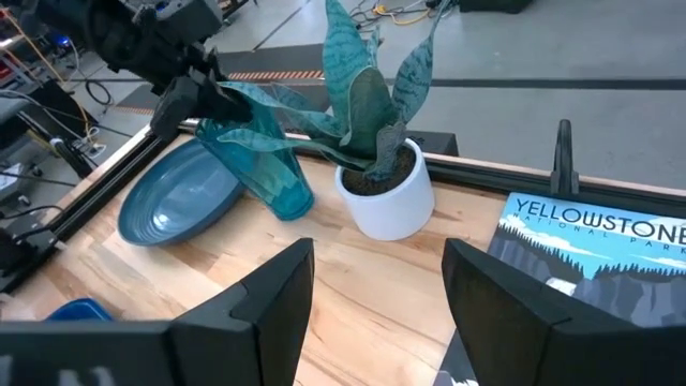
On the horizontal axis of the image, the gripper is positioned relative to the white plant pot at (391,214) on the left.
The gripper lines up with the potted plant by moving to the right.
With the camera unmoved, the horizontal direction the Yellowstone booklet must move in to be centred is left.
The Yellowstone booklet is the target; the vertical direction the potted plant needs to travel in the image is down.
